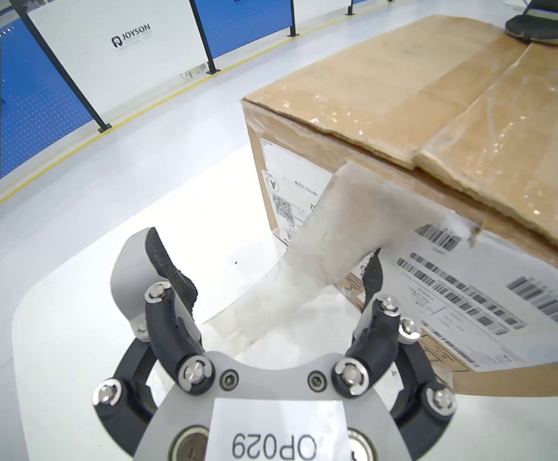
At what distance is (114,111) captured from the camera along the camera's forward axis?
83.92 inches

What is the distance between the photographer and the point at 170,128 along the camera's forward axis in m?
1.86

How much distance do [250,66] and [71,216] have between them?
241.9 centimetres

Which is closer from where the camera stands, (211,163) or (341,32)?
(211,163)

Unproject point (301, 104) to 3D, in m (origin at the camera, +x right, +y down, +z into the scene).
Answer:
(0.019, -0.082, 0.128)

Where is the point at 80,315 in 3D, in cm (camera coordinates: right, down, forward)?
(-23.3, 9.7, 24.3)

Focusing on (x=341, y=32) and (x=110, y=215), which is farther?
(x=341, y=32)

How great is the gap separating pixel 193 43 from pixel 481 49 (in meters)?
3.06

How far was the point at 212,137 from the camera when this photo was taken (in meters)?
1.67

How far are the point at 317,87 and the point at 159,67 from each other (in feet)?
9.67

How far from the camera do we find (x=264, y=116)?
137 millimetres

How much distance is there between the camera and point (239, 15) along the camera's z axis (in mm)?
2325

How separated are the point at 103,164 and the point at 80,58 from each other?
1.05 metres

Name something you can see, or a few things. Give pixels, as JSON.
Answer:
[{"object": "tape strip", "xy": [348, 218]}]

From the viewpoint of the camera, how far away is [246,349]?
0.21 meters

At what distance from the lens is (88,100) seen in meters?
1.92

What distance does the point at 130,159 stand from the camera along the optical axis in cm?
167.3

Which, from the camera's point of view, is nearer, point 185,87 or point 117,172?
point 117,172
